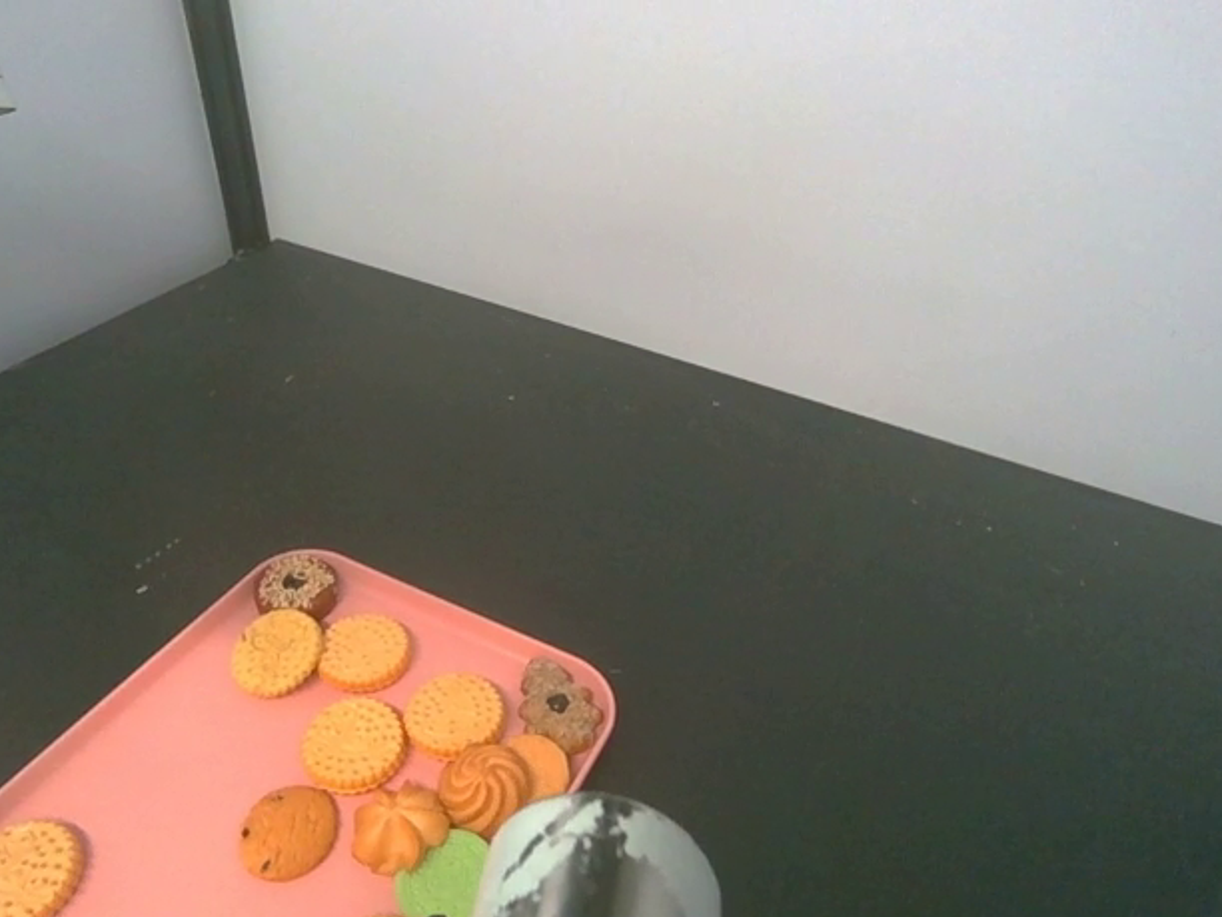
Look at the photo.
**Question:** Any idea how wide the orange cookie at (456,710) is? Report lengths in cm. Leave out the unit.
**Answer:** 4.6

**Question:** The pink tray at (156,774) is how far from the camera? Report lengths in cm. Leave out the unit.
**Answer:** 39.4

